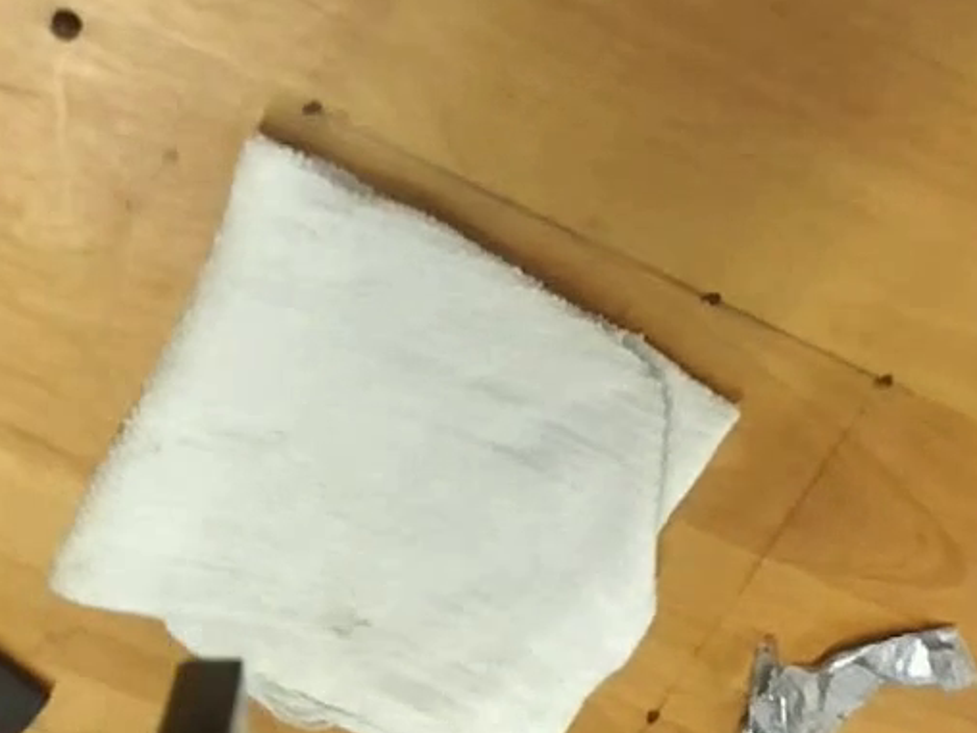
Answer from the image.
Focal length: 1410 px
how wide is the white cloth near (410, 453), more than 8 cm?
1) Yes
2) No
1
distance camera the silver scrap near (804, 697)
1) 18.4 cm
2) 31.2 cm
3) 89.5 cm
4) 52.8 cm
4
